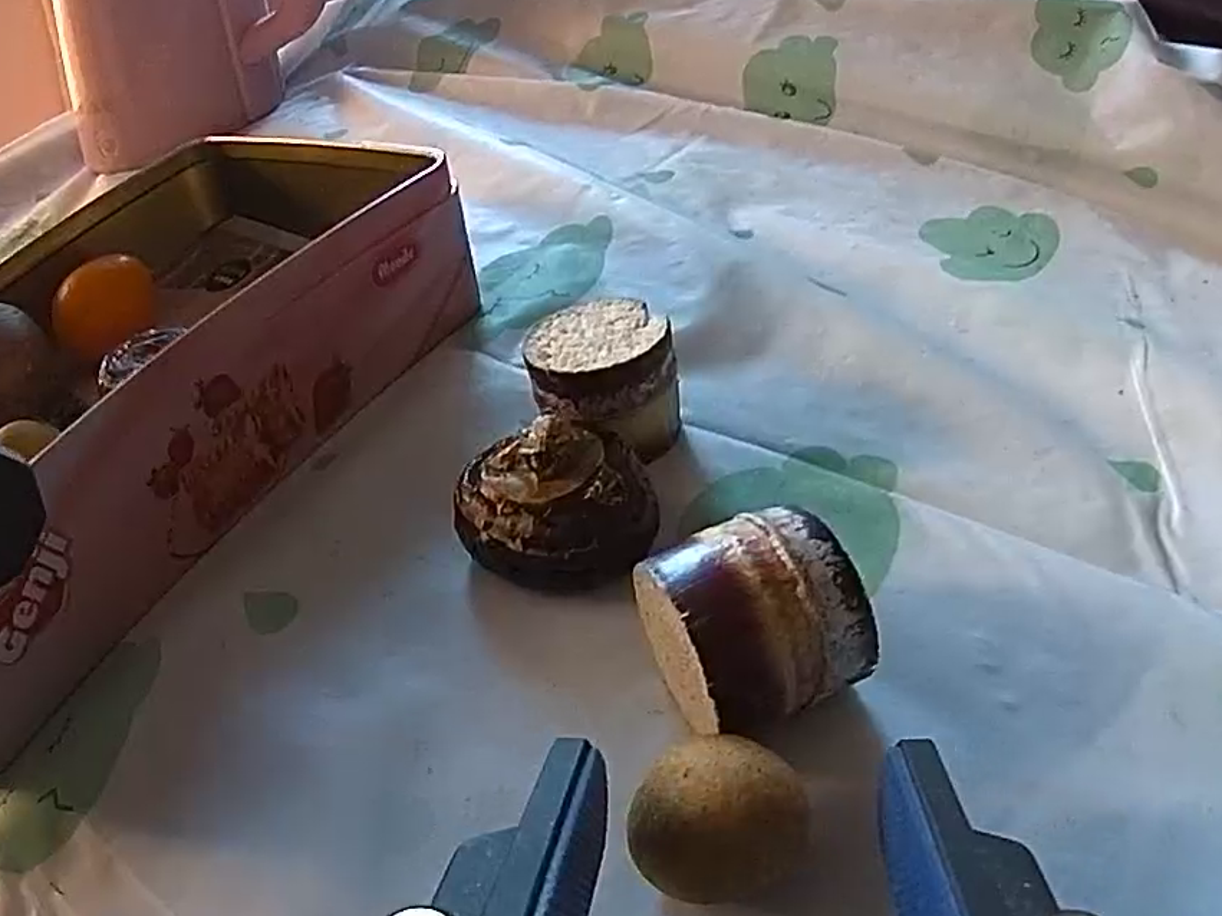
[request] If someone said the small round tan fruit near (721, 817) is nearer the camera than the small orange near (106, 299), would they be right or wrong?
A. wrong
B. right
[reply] B. right
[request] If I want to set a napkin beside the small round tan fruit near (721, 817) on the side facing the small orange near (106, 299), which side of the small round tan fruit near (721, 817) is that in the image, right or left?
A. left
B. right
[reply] A. left
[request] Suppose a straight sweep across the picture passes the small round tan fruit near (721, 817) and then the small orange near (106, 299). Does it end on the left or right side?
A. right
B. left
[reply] B. left
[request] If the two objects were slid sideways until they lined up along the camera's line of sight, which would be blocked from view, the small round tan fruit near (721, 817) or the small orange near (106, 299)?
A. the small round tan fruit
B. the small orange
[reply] B. the small orange
